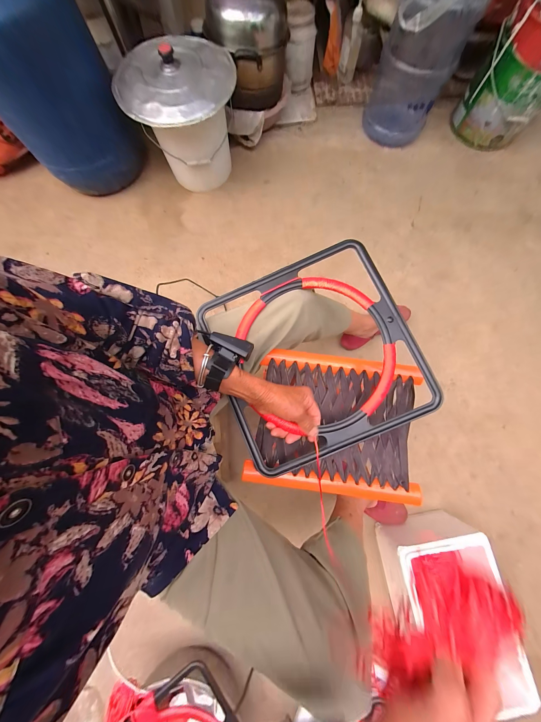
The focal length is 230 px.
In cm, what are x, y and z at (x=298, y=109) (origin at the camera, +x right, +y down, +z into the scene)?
(11.3, -102.7, 94.6)

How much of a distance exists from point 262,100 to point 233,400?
1.11 meters

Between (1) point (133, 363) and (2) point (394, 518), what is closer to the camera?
(1) point (133, 363)

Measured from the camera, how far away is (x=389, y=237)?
852mm

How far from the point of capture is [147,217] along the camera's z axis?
2.934 feet

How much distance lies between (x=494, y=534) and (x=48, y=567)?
1.04m

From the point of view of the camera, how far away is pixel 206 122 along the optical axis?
665mm

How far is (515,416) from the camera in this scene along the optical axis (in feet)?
2.47

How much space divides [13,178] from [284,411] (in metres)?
1.46

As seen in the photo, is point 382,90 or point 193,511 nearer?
point 193,511

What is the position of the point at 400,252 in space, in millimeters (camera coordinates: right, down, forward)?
(469, -393, 837)

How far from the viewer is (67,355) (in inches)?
7.64

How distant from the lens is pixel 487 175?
89.1 centimetres

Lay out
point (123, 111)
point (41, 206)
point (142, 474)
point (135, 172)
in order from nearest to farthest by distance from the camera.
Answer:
1. point (142, 474)
2. point (123, 111)
3. point (135, 172)
4. point (41, 206)

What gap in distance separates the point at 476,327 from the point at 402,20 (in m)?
0.91

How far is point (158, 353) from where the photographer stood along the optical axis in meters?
0.31

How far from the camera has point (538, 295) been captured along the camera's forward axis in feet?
2.70

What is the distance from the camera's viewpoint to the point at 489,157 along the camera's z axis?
0.91m

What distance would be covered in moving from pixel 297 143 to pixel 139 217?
2.240ft

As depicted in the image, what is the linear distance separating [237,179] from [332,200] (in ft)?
1.26

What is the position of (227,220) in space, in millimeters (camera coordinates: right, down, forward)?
(-164, -532, 879)

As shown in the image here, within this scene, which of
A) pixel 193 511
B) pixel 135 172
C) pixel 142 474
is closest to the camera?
pixel 142 474

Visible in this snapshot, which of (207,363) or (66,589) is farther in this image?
(207,363)
